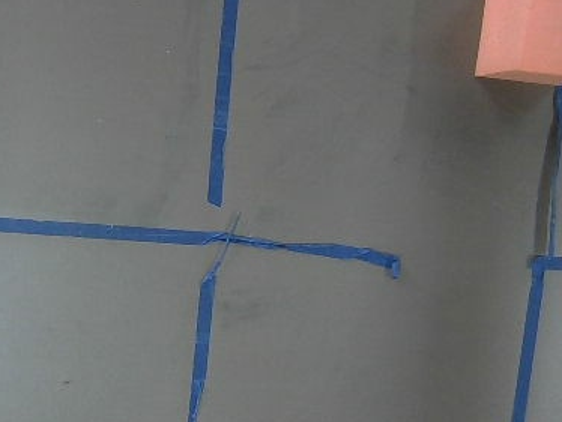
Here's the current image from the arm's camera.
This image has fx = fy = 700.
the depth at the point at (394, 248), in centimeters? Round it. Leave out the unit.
51

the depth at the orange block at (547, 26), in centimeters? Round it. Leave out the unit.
44

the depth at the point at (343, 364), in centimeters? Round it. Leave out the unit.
51

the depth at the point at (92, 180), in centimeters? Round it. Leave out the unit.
47

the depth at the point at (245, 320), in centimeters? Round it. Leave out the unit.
50

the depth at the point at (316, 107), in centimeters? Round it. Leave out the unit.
49

